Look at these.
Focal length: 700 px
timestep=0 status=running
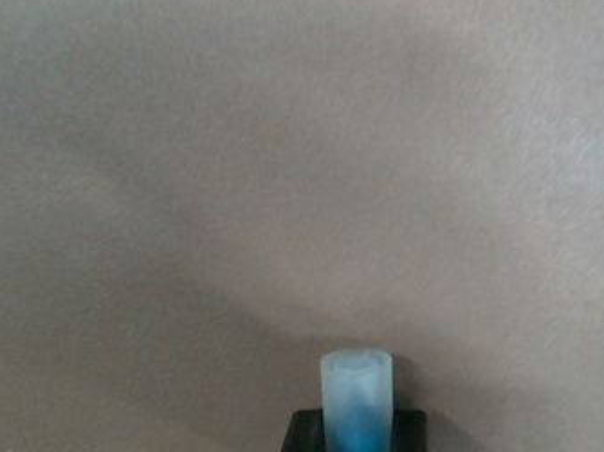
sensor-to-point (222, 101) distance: 0.150 m.
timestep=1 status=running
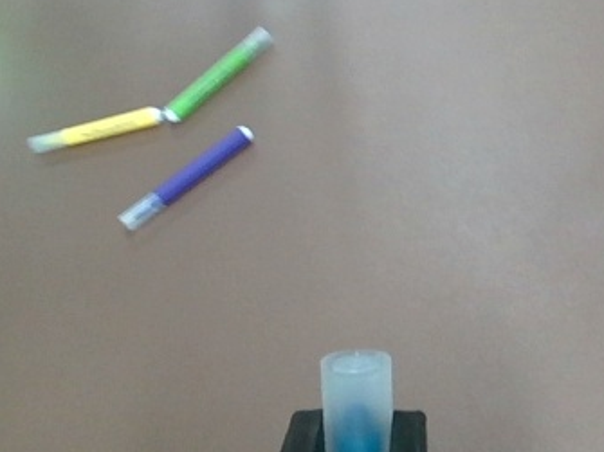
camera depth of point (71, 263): 0.613 m.
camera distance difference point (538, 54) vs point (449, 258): 0.088 m.
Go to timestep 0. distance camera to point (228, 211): 0.154 m.
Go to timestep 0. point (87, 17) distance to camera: 0.151 m.
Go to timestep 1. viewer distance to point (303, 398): 0.471 m.
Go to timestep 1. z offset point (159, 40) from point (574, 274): 0.313 m.
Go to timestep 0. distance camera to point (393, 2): 0.141 m.
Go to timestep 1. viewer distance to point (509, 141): 0.538 m.
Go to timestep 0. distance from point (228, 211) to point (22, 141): 0.046 m.
